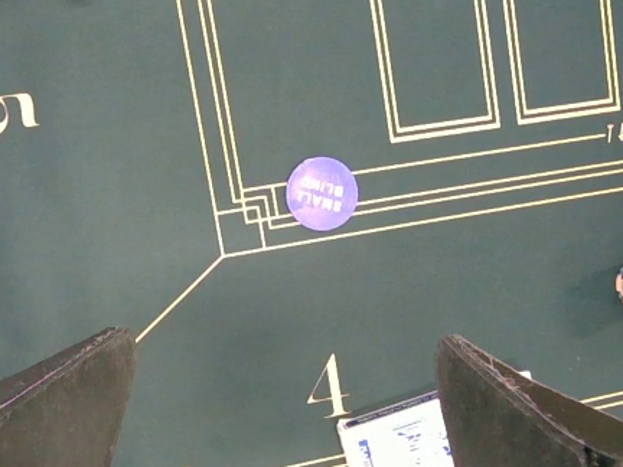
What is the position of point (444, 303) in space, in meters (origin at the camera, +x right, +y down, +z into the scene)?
(0.092, 0.049, 0.393)

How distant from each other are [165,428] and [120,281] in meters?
0.10

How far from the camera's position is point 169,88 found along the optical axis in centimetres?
36.2

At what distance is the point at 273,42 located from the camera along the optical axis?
37.2cm

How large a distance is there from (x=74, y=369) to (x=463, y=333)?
32.7cm

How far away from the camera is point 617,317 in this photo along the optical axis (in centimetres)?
41.5

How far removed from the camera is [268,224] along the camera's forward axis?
37.3cm

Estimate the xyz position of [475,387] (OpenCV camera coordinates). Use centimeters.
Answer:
(3.4, 3.2, 11.5)

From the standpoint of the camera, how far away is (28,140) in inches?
13.71

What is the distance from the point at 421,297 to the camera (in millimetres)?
391

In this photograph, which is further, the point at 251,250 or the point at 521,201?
the point at 521,201

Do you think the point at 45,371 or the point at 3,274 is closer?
the point at 45,371

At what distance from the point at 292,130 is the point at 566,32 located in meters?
0.20

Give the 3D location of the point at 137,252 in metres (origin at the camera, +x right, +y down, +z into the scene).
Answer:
(-0.111, 0.013, 0.360)

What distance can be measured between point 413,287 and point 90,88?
245mm

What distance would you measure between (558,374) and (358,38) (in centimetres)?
27.6

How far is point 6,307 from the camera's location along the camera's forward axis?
0.35 m

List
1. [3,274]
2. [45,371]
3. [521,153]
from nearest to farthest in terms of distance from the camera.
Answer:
[45,371] < [3,274] < [521,153]

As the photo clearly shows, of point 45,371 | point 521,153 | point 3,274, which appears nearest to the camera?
point 45,371

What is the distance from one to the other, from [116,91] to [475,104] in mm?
235

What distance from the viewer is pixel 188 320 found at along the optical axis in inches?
14.38

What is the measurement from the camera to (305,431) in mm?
379
